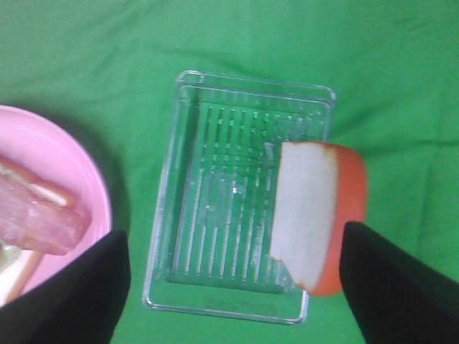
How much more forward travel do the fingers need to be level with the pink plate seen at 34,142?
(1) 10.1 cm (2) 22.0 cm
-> 2
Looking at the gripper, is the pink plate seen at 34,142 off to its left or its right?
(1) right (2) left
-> 2
